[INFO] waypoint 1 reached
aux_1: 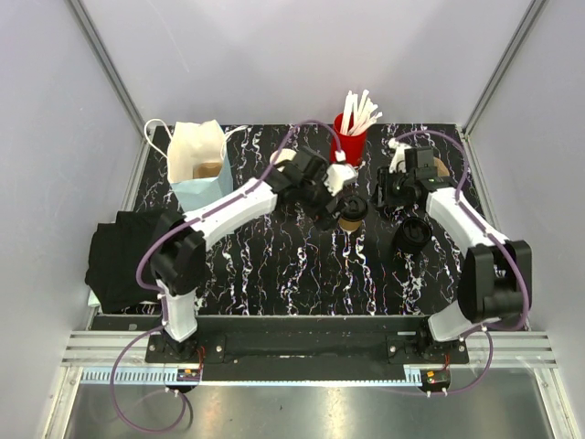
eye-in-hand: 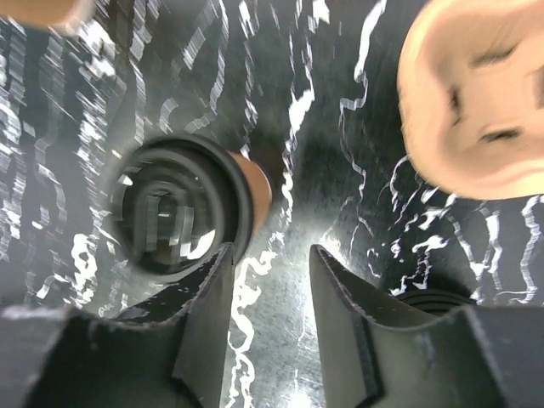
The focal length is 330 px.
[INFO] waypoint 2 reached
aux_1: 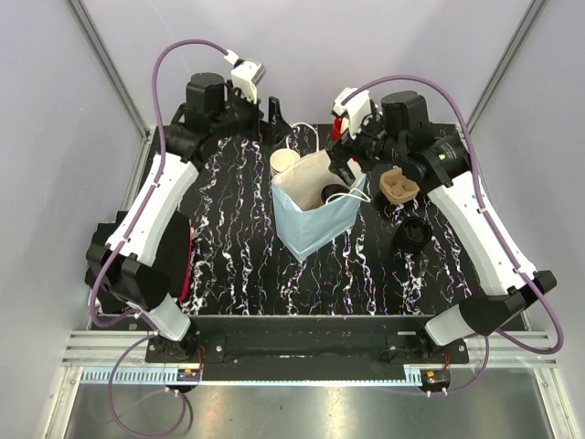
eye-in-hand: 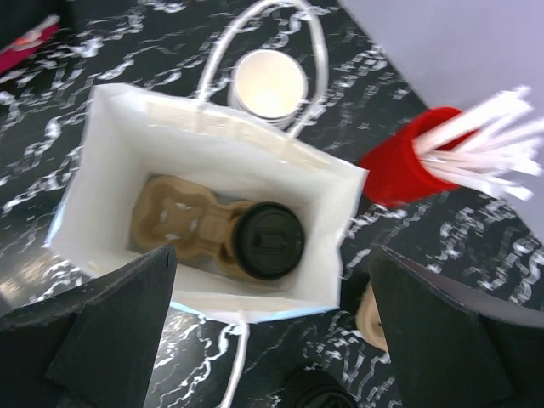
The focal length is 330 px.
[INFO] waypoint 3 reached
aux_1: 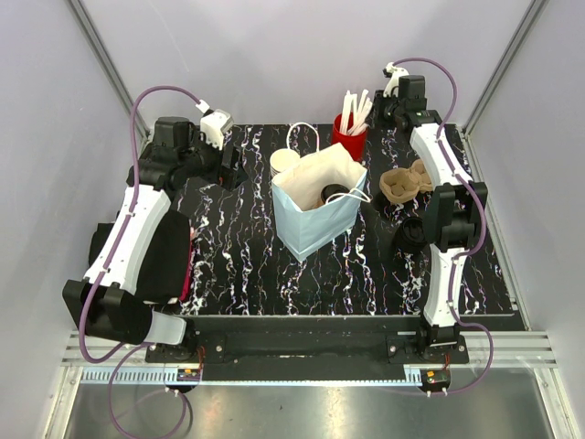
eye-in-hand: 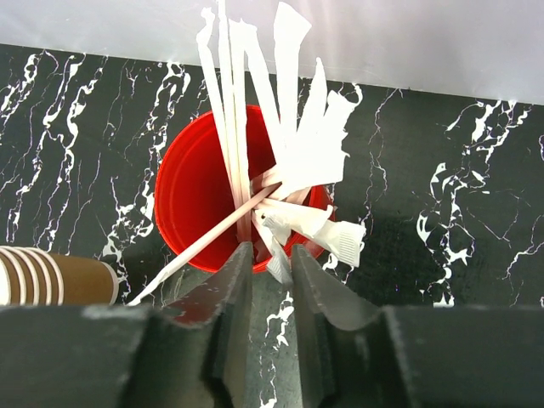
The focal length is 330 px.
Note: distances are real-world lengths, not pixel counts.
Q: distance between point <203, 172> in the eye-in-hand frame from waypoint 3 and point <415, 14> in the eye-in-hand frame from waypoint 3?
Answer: 0.194 metres.
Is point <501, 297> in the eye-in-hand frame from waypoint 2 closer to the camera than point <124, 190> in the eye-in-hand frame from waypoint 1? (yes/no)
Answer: No.
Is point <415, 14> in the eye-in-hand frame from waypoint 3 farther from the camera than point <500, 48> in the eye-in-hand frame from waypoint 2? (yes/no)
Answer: No.
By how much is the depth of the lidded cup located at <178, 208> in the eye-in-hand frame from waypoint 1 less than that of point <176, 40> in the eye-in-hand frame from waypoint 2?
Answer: 0.363 metres.
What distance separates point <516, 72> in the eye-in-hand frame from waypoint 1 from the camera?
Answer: 0.187 metres.
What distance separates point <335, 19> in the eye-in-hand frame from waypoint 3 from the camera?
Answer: 0.265 metres.
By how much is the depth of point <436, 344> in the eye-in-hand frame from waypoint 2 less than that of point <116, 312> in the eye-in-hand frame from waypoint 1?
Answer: 0.238 metres.
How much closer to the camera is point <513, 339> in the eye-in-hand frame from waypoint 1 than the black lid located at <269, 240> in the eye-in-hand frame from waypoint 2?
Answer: 0.337 metres.
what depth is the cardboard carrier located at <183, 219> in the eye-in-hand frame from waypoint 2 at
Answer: 0.486 metres.
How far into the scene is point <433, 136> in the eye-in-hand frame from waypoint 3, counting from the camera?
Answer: 0.325 metres.
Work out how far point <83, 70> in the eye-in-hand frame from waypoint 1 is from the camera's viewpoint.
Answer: 0.294 metres.
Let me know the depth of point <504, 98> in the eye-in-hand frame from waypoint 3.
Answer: 0.311 metres.
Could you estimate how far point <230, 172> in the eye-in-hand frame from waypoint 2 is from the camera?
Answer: 0.383 metres.
